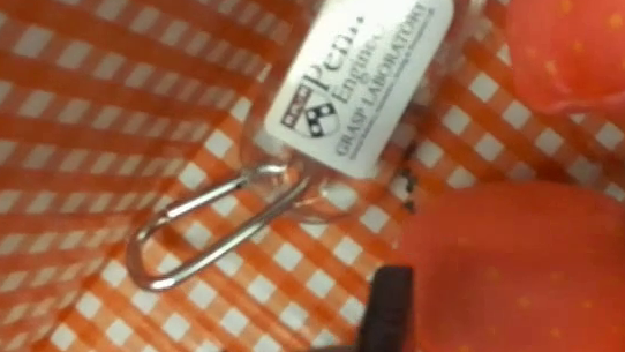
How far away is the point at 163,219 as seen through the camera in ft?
0.71

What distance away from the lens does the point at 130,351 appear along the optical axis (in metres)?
0.23

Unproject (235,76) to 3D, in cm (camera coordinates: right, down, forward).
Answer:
(-1.7, -2.3, 20.6)

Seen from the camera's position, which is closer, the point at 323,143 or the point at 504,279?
the point at 504,279

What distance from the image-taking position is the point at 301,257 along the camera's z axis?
214 millimetres

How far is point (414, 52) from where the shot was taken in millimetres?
188

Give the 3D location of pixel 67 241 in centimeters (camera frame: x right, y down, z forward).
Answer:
(-5.4, 1.5, 20.2)

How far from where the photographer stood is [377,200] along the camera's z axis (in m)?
0.21

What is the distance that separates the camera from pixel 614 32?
15.3 centimetres

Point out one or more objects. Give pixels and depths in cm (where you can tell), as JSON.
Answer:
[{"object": "small clear bottle", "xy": [370, 51]}, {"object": "toy strawberry", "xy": [526, 293], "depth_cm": 16.1}]

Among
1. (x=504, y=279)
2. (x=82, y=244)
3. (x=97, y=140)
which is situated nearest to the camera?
(x=504, y=279)

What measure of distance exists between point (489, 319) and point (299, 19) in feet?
0.28

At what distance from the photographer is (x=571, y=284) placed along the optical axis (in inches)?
6.29

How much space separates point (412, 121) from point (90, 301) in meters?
0.09

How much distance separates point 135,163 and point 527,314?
9.4cm

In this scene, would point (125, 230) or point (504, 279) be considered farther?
point (125, 230)

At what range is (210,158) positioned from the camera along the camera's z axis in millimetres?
220

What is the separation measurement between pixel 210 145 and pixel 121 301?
4.6 centimetres
